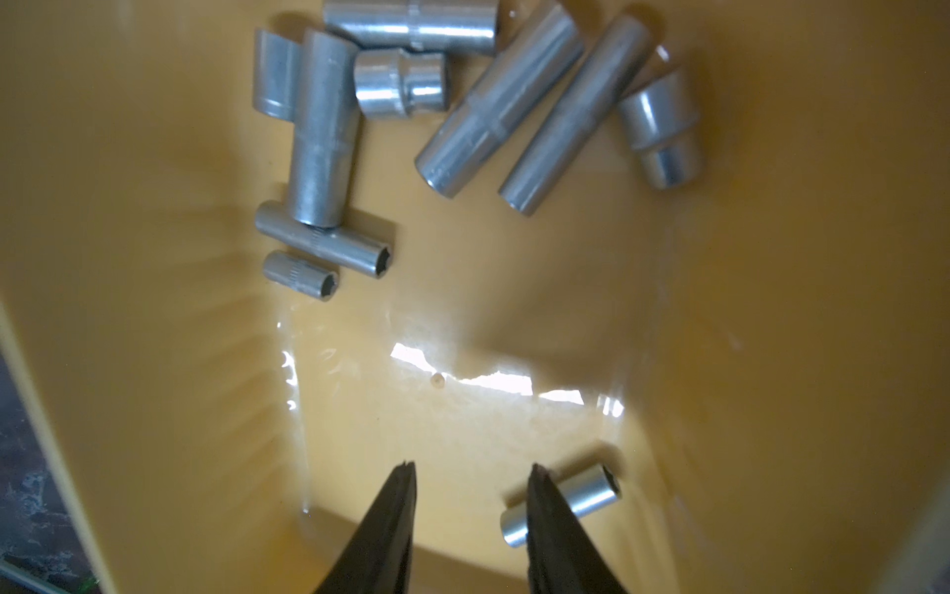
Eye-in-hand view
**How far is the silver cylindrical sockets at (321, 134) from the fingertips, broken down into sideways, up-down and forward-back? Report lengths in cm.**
Travel 4.2 centimetres to the left, 8.3 centimetres up and 4.1 centimetres forward.

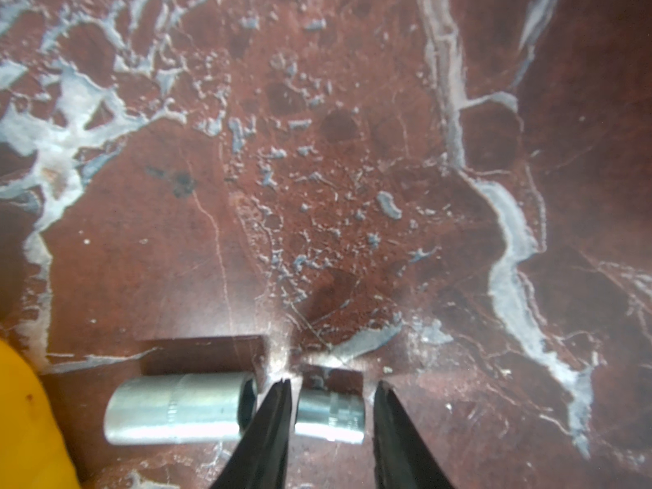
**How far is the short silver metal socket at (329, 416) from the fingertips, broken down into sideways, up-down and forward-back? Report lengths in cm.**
Travel 0.1 centimetres to the left, 0.4 centimetres down and 0.4 centimetres back.

